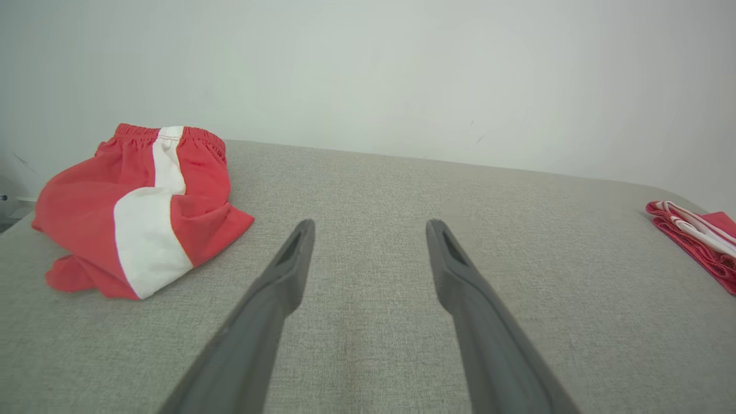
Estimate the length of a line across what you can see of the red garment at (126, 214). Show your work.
True span ≈ 15.0 cm
Opposite edges: (69, 250), (224, 155)
Span in the image = √((224 - 69)² + (250 - 155)²) = 182 px
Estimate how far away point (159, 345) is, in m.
0.169
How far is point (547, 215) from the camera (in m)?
0.342
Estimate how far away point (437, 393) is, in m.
0.169
